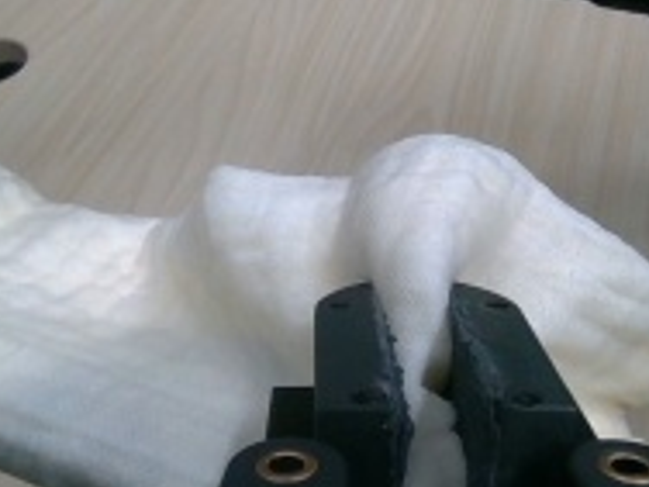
Between point 77,12 and point 415,236, the one that comes first in depth is point 415,236.
Between point 426,443 and point 122,1, the more distant from the lens is point 122,1.
The Euclidean distance from point 77,12 to point 550,60 measures 31.7 centimetres.
From the lens, point 519,188 is about 12.0 centimetres away.
From the lens, point 550,60 is about 48.0 centimetres away.
The scene depth at point 343,56 is 48.7 centimetres.
Between point 122,1 and point 426,443, the distance is 50.5 centimetres.
The distance separating point 519,188 and point 343,56 is roughly 38.3 centimetres.
